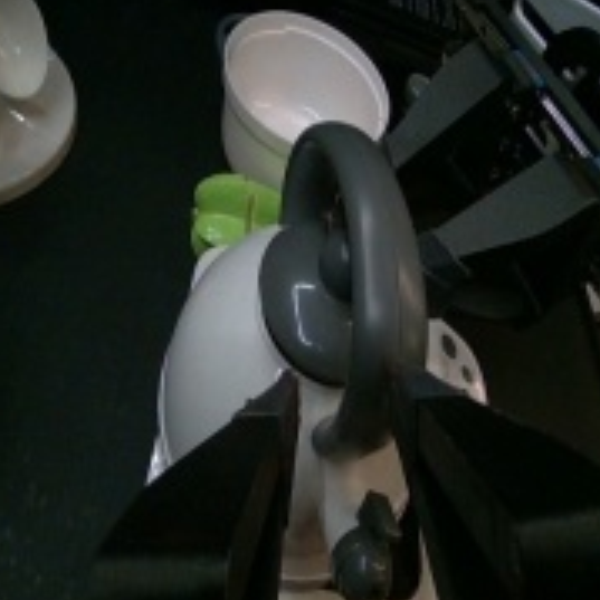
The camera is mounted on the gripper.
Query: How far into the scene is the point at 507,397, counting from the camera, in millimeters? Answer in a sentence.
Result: The camera sees the point at 507,397 at a depth of 359 millimeters.
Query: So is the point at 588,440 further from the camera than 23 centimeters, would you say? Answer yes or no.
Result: Yes.
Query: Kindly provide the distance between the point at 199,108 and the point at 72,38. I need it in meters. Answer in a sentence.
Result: The distance separating the point at 199,108 and the point at 72,38 is roughly 0.107 meters.
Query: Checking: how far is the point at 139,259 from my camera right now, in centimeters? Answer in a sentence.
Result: Seen from the camera, the point at 139,259 lies at a depth of 33.2 centimeters.
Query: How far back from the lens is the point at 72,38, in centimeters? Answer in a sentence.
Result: The range from the camera to the point at 72,38 is 41.7 centimeters.
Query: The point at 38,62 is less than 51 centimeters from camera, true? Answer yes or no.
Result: Yes.
